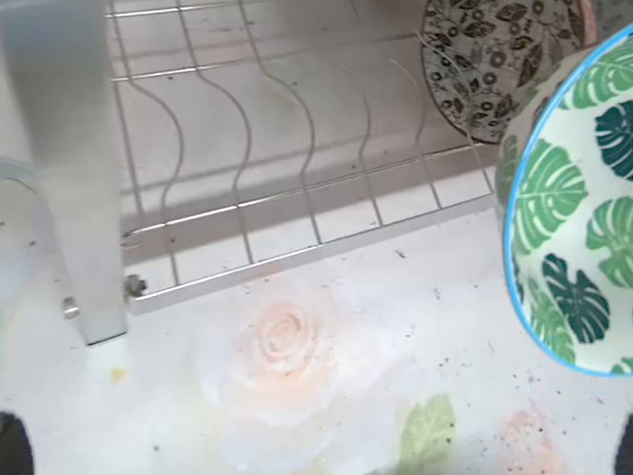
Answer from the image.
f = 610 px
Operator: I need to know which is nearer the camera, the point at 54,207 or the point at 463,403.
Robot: The point at 54,207.
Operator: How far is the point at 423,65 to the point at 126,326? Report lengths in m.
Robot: Roughly 0.234 m.
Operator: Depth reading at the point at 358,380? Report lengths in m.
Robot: Roughly 0.358 m.
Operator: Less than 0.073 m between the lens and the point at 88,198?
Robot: No.
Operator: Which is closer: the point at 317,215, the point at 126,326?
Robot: The point at 126,326.
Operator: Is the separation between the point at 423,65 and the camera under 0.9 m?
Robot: Yes.
